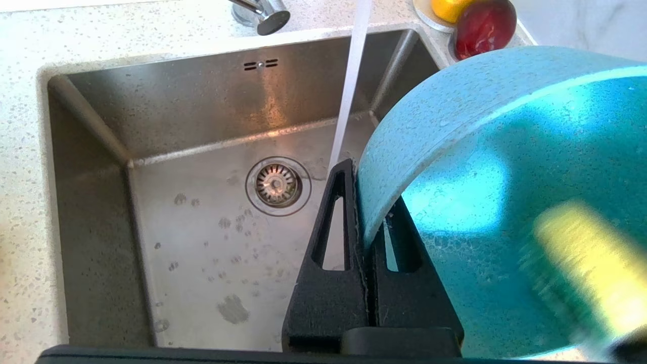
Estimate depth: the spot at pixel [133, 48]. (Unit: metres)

I'd say 0.410m.

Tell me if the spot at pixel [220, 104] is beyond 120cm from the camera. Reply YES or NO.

NO

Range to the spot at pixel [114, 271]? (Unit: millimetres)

I'd say 401mm.

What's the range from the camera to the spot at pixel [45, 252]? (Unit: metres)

Around 0.296m.

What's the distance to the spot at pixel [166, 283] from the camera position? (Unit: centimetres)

Depth: 51.5cm.

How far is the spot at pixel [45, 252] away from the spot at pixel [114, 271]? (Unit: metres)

Around 0.114m.

